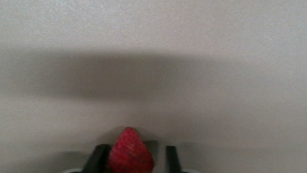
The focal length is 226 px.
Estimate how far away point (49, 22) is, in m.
0.13
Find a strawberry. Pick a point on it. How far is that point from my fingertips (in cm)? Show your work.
Where the fingertips would meet: at (135, 158), depth ≈ 16.4 cm
Strawberry: at (129, 160), depth ≈ 12.8 cm
Forward = object depth - fingertip depth = 12.8 - 16.4 = -3.6 cm
Right of the fingertips ≈ -0.1 cm
Down from the fingertips ≈ -1.3 cm
Straight-line distance = sqrt(forward^2 + right^2 + down^2) = sqrt((-3.6)^2 + (-0.1)^2 + (-1.3)^2) = 3.8 cm
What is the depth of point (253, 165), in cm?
17.2
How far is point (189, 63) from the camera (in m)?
0.15
